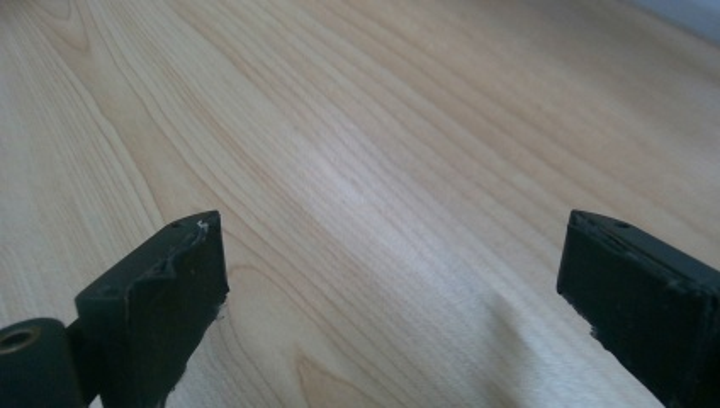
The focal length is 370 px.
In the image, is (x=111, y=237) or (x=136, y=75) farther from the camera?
(x=136, y=75)

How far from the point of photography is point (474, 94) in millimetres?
172

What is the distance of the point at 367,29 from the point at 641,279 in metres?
0.177

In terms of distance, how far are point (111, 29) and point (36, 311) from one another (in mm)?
169

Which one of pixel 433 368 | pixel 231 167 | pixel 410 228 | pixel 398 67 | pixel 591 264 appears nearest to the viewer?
pixel 591 264

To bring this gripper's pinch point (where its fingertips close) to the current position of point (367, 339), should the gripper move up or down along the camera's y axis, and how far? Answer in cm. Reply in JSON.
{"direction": "down", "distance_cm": 4.0}

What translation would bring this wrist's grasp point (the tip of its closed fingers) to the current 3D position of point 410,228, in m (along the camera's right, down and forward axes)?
(0.011, 0.003, 0.031)

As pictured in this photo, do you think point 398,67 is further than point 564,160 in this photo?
Yes

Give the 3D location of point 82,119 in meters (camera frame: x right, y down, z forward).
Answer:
(-0.142, -0.043, 0.187)

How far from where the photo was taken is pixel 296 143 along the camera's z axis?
0.550 feet

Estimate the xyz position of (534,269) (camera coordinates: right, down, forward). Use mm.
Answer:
(63, 24, 132)

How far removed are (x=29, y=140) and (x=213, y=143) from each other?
0.320 ft

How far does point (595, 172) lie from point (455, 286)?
0.076 meters

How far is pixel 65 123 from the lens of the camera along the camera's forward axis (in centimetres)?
18.7

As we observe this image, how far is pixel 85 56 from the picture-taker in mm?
211

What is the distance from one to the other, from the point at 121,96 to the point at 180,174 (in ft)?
0.224

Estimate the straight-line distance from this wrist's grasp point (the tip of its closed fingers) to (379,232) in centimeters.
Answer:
3.2

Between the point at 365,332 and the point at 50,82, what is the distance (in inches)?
8.65

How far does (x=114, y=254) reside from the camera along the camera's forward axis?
0.150 metres

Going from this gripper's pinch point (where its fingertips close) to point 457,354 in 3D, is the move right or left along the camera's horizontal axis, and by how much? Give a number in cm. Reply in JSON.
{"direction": "right", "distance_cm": 2.3}

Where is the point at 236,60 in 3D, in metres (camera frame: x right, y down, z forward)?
(-0.066, -0.077, 0.198)

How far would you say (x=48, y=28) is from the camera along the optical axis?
22.7 centimetres

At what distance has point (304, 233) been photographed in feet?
0.480

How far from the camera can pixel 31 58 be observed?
0.214 m

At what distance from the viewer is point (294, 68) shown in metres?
0.191

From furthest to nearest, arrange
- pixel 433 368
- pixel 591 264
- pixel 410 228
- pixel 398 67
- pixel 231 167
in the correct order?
1. pixel 398 67
2. pixel 231 167
3. pixel 410 228
4. pixel 433 368
5. pixel 591 264

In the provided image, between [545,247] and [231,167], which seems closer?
[545,247]
